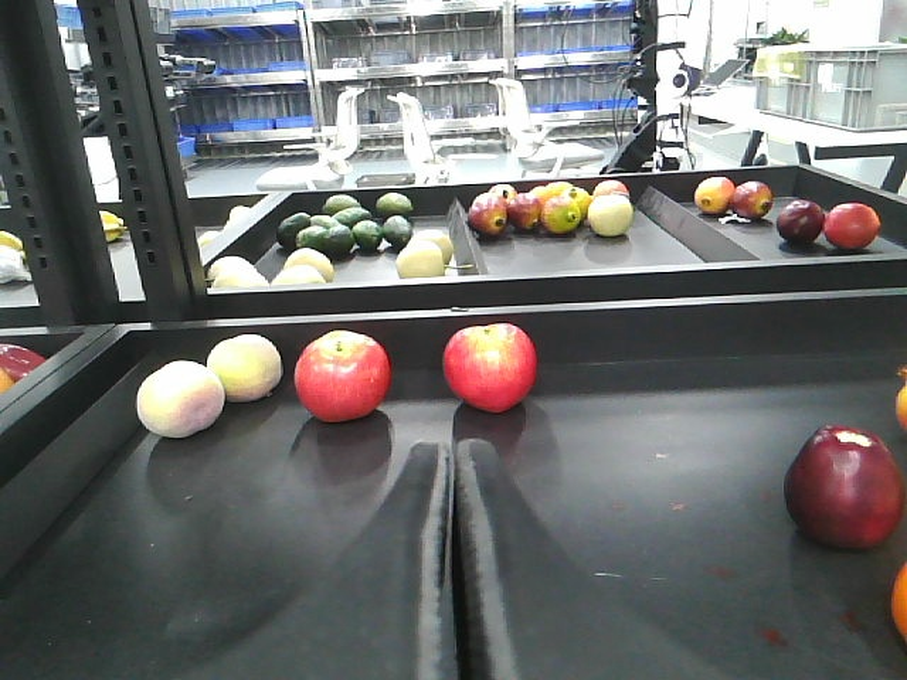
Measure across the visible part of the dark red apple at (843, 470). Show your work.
Actual size ≈ 8.5 cm
Endpoints: (843, 427), (843, 548)
Size in pixels = 548 − 427 = 121 px
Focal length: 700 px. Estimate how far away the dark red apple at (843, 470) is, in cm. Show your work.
Distance = focal length × actual size ÷ size in pixels = 700 × 8.5 ÷ 121 = 49.2 cm
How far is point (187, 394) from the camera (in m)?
0.696
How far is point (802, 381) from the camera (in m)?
0.762
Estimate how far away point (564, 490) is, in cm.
60.1
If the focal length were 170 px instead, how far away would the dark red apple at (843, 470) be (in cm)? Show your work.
Distance = focal length × actual size ÷ size in pixels = 170 × 8.5 ÷ 121 = 11.9 cm
